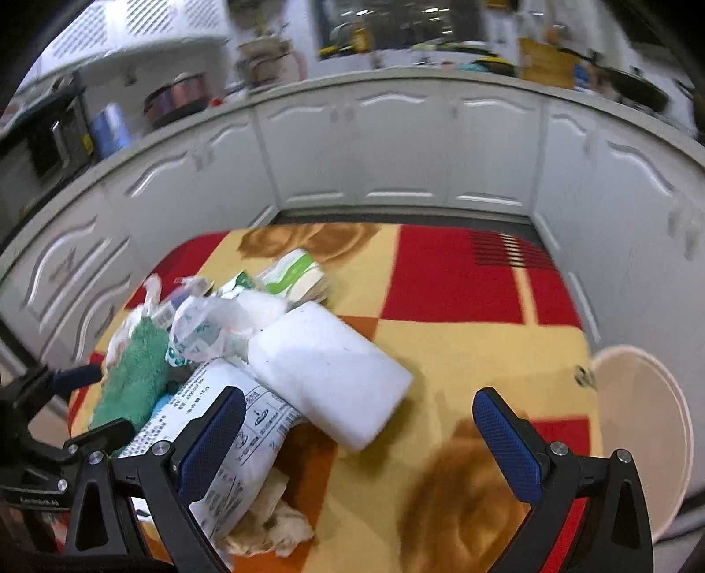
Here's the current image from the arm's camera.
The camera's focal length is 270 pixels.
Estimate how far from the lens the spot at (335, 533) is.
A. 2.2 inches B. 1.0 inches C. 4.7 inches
C.
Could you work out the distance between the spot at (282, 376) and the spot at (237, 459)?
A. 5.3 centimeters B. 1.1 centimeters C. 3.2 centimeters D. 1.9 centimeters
A.
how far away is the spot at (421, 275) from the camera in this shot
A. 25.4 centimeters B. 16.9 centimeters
A.
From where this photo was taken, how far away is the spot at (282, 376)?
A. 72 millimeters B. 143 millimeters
B.
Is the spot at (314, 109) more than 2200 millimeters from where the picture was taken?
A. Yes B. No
B.
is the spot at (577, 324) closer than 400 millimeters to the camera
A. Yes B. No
A.
